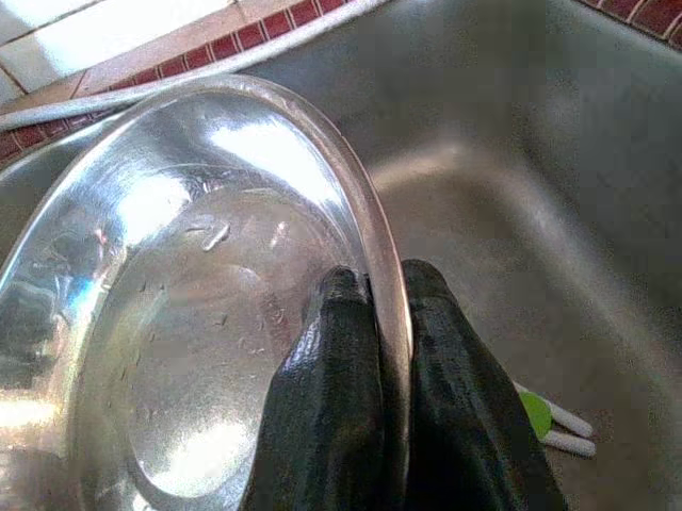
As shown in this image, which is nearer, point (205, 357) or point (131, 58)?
point (205, 357)

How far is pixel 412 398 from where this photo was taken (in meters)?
0.07

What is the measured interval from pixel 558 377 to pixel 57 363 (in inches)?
9.93

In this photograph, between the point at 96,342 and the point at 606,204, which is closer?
the point at 96,342

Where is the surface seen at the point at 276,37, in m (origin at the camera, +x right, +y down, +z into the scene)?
(-0.042, -0.138, 0.277)

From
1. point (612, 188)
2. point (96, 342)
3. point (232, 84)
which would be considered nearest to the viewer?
point (232, 84)

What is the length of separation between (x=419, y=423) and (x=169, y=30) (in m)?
0.37

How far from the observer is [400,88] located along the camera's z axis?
30.3 cm

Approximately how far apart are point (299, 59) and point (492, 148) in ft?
0.50

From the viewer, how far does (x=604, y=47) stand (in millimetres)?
195

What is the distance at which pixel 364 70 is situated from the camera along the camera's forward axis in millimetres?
290

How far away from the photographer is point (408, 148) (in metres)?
0.34

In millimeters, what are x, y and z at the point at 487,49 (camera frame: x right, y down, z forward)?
(92, -126, 268)

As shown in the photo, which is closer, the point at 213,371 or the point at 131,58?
the point at 213,371

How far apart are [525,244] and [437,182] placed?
0.09 m

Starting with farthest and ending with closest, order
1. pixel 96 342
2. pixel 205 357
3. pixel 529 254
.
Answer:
pixel 529 254
pixel 96 342
pixel 205 357

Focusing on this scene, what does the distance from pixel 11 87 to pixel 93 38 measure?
7.7cm

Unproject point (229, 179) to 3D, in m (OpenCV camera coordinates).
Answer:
(-0.039, -0.025, 0.149)

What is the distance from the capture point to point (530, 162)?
29.2cm

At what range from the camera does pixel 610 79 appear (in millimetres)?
197

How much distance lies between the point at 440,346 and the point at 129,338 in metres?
0.14

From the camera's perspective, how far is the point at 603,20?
0.19m

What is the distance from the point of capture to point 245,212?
14.7cm
